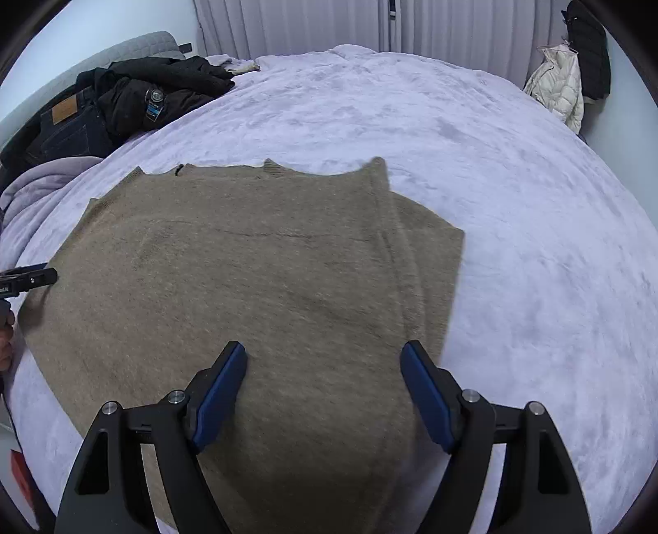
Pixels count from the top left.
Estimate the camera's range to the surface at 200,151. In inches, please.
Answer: About 11.6 inches
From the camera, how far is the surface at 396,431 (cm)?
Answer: About 9.6 centimeters
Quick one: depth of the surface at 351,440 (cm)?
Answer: About 9.6 centimeters
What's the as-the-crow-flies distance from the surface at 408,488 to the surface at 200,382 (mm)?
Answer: About 103 millimeters
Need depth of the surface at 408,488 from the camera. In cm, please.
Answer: About 8.2 centimeters
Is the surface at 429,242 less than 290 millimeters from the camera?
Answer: Yes
